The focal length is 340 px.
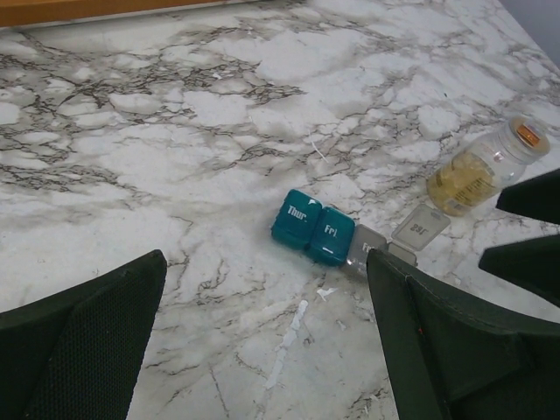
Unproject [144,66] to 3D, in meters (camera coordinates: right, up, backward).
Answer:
(-0.123, 0.132, -0.301)

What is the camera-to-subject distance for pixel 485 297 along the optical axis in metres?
0.300

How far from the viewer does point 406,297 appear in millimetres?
105

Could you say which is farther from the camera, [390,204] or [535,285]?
[390,204]

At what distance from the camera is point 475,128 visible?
0.426m

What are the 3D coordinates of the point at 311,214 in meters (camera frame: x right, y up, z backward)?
(0.020, 0.000, -0.253)

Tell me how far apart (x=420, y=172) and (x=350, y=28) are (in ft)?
0.745

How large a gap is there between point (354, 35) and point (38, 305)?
46.2cm

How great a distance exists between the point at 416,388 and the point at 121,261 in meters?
0.187

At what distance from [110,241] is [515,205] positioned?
0.260m

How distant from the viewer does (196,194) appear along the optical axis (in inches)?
10.14

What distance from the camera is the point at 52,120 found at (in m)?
0.248

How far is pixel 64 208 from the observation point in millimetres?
221

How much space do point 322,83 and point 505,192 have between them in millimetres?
224

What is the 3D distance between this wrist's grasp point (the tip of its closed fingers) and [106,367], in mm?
72

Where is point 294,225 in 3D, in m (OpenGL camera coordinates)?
(0.008, -0.008, -0.244)

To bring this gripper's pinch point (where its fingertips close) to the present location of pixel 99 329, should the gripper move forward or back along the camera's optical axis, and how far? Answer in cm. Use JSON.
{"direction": "back", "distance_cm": 5.6}

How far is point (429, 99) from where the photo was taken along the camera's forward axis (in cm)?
42.3

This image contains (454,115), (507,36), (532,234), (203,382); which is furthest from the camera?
(507,36)

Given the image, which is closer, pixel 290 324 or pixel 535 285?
pixel 535 285

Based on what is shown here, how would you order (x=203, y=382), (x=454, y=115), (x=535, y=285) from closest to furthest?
(x=535, y=285) → (x=203, y=382) → (x=454, y=115)

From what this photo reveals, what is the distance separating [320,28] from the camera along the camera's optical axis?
42.1 centimetres

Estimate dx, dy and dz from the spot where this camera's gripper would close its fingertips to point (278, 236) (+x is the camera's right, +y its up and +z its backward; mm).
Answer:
(4, 3, -96)

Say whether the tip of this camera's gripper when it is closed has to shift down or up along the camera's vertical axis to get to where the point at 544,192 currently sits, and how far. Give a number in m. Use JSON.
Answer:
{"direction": "up", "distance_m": 0.031}

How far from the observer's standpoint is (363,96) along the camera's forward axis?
15.03 inches

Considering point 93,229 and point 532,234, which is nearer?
point 93,229

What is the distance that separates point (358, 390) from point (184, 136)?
0.750 feet
